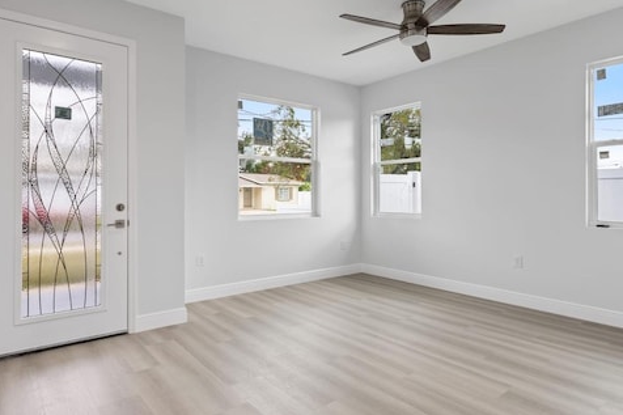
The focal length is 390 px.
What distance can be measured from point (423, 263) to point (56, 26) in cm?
476

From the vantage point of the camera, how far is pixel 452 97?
4.96 meters

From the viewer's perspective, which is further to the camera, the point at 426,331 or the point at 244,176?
the point at 244,176

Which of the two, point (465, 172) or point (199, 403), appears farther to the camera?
point (465, 172)

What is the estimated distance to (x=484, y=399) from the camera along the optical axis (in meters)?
2.30

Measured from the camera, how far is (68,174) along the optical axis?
10.3 feet

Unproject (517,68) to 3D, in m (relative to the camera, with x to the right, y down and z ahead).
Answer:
(2.28, -1.54, 4.32)

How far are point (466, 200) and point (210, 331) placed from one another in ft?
11.1

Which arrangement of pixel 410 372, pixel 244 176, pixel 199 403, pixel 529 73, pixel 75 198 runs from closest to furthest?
pixel 199 403 → pixel 410 372 → pixel 75 198 → pixel 529 73 → pixel 244 176

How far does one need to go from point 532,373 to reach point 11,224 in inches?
153

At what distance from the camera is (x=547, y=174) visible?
162 inches

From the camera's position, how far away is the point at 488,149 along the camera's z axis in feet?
15.2

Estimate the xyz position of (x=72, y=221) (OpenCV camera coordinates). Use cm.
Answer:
(-194, 12, 315)

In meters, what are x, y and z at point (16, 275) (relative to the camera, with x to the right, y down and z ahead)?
(-2.22, 0.51, 2.91)

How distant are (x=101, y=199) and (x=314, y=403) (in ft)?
7.87

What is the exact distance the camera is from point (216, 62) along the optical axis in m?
4.68

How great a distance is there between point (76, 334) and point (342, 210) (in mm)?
3861

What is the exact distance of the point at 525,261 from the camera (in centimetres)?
429

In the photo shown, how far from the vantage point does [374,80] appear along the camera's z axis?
5.87 meters

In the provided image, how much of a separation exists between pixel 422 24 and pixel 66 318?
3801mm

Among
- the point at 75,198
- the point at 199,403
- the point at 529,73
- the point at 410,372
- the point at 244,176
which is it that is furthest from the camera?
the point at 244,176

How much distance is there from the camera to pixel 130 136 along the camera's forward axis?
11.2ft

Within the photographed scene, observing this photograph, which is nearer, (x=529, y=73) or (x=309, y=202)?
(x=529, y=73)
